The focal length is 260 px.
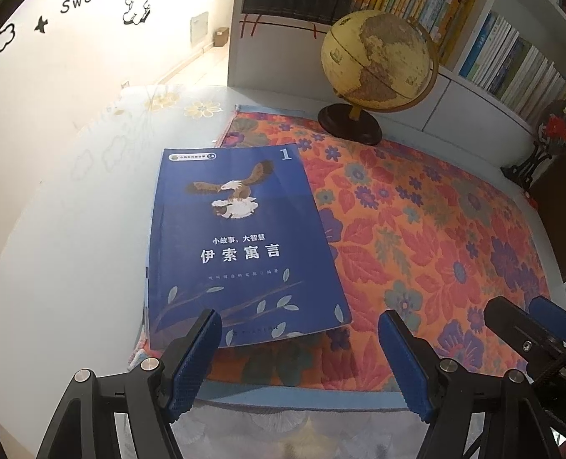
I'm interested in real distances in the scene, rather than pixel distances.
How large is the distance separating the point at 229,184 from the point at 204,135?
208 mm

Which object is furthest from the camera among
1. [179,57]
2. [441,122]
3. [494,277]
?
[179,57]

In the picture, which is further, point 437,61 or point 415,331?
point 437,61

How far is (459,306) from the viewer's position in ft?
0.924

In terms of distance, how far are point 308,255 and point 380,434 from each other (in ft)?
0.680

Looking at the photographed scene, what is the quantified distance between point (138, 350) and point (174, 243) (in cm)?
11.8

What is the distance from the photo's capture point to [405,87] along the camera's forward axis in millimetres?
321

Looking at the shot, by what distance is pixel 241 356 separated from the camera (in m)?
0.221

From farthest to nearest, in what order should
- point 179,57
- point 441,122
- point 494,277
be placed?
point 179,57, point 441,122, point 494,277

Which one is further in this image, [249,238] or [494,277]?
[494,277]

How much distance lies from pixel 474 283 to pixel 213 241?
1.234ft

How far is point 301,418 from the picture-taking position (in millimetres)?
193

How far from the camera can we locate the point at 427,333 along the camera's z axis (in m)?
0.256

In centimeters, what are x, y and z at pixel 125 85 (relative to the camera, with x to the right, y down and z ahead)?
(-119.6, -109.7, 142.8)

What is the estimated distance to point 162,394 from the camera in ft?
0.199

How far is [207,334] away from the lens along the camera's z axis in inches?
3.74

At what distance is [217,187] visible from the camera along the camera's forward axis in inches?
10.16

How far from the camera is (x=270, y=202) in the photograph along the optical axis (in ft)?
0.844

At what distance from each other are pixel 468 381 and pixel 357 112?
506 millimetres

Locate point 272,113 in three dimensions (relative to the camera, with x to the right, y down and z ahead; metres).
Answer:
(-0.023, -0.233, 0.474)

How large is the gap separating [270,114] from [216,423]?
50.2 centimetres

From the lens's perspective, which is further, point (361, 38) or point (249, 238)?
point (361, 38)

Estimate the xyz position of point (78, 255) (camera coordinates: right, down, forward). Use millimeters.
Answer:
(-273, 29, 258)
